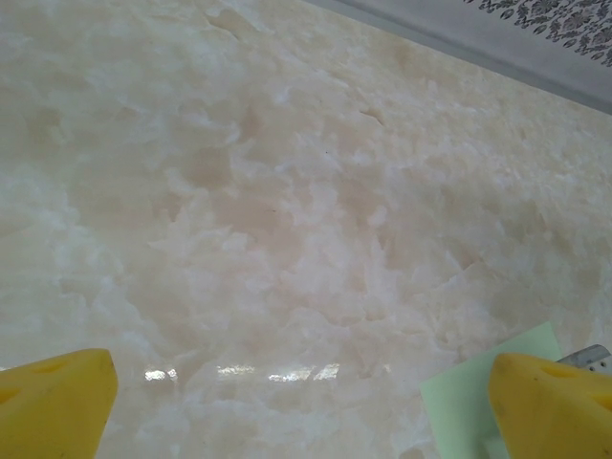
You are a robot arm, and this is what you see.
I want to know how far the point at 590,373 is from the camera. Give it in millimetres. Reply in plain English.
The camera sees the point at 590,373 at a depth of 78mm.

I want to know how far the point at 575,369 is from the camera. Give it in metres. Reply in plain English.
The point at 575,369 sits 0.079m from the camera.

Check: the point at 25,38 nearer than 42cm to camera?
yes

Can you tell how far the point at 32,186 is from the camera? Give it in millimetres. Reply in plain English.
The point at 32,186 lies at roughly 236mm from the camera.

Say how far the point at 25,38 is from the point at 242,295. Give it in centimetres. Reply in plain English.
The direct distance between the point at 25,38 and the point at 242,295 works out to 23.3cm.

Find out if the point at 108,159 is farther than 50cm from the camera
no

